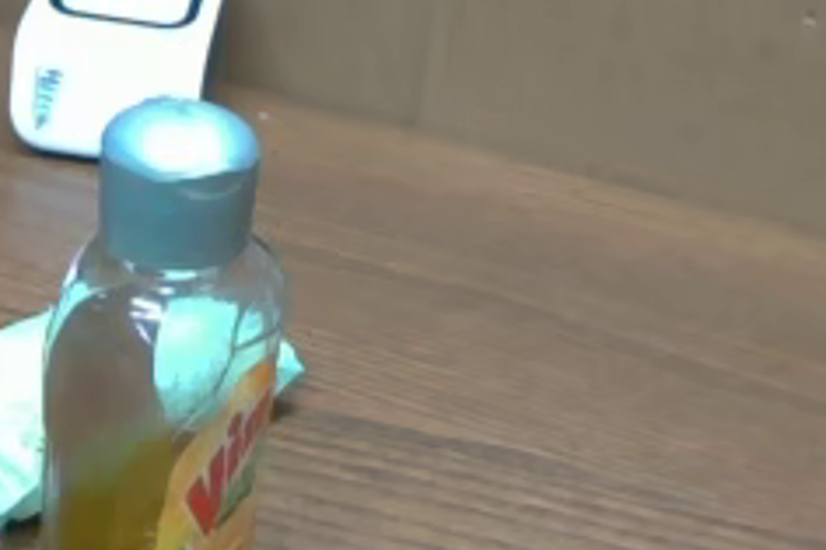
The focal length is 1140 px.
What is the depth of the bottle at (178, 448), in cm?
23.5
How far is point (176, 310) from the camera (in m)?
0.225
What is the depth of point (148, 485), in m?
0.231
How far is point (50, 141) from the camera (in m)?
0.546
